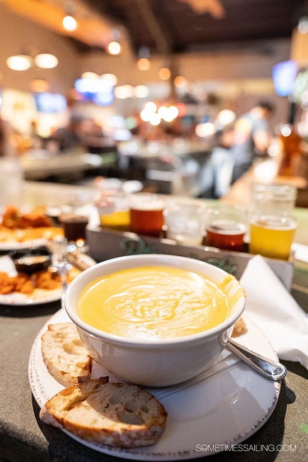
The real-world length of the slice of bread at (107,413) comes to approximately 9.9 centimetres.
Measured across, the glass of light beer at (272,235) comes to 7.5 centimetres.
Measured in 3D, the distance from the slice of bread at (107,413) to the white plate at (188,405) is 7.0 centimetres.
The real-world width of the white ceramic bowl is close to 13.6 centimetres.
The maximum extent of the white plate at (188,405) is roughly 20.2 centimetres.
